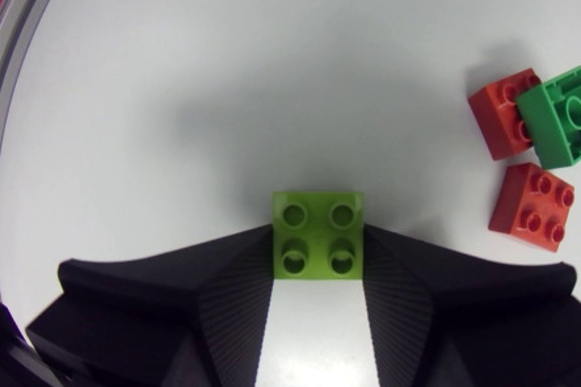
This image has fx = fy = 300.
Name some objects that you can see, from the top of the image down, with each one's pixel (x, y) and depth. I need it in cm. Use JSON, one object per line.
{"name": "red toy brick", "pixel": [504, 130], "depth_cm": 10.5}
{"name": "red toy brick", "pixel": [533, 206], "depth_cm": 9.9}

